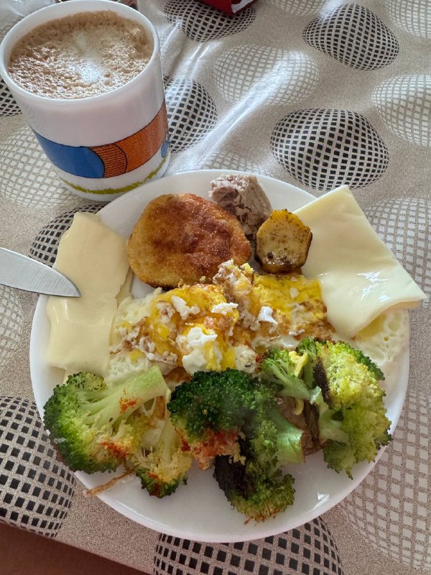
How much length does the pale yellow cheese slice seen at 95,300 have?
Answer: 10.5 cm
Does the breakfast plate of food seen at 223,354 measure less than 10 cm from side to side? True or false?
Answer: false
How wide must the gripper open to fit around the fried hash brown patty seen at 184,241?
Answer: 8.0 cm
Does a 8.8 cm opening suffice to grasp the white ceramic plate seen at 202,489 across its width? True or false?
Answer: false
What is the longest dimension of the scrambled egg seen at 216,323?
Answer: 13.6 cm
